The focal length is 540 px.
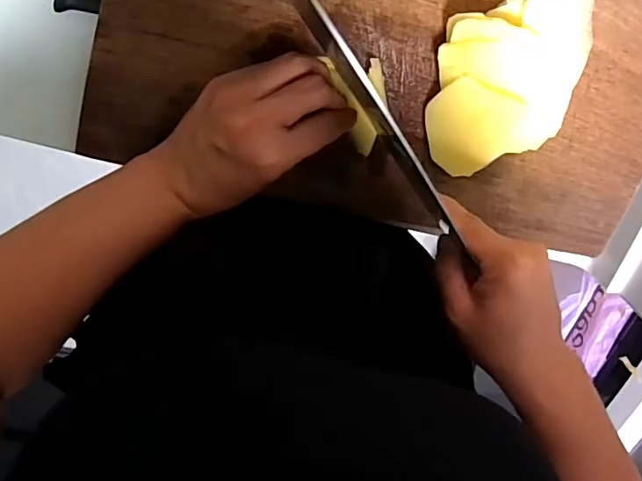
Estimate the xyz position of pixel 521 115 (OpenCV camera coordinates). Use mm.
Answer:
(123, -75, 309)

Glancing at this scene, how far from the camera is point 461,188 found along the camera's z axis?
0.384m

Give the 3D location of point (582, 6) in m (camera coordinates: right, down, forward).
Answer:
(0.165, -0.142, 0.286)

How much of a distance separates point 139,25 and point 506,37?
21.2 centimetres

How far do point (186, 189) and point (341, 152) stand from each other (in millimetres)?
107

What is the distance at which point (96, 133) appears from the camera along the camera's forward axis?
1.020 feet

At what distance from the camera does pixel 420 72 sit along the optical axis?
0.329m

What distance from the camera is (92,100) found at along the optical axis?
30.0 centimetres

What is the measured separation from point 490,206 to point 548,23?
0.499 feet

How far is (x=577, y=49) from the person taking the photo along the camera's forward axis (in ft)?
0.992

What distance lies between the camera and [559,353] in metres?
0.290

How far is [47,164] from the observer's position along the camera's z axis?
3.935ft

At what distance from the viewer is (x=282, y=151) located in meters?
0.270

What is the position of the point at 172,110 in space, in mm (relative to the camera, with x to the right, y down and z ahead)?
(-91, -78, 315)

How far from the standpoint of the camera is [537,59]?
294mm
